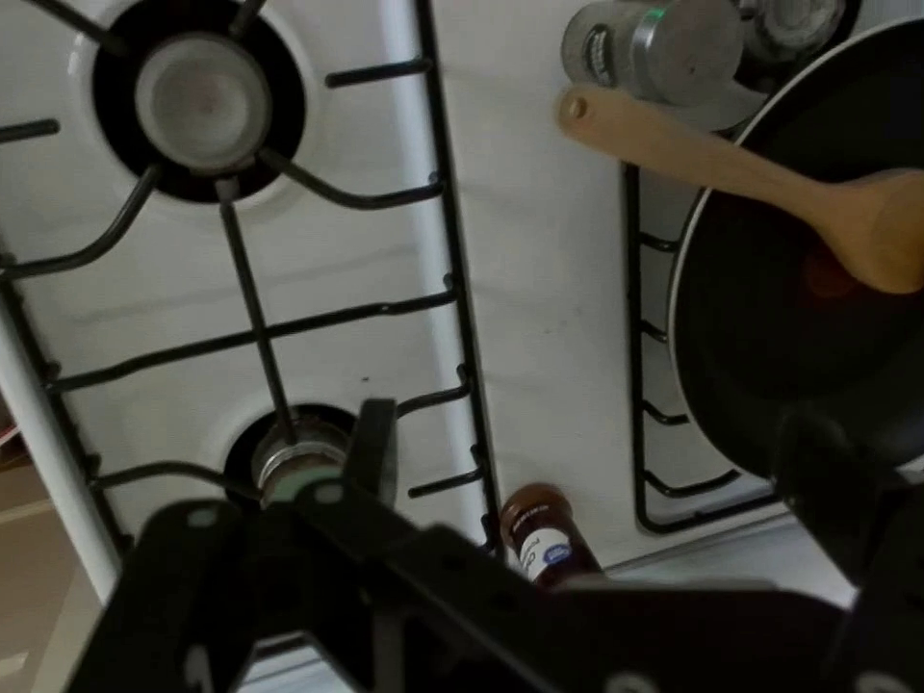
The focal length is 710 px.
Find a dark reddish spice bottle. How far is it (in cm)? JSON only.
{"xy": [540, 530], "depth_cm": 44.0}
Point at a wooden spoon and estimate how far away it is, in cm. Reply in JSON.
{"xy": [882, 218], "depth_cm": 37.6}
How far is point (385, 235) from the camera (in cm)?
40.2
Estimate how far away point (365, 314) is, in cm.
41.4
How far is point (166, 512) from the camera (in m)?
0.11
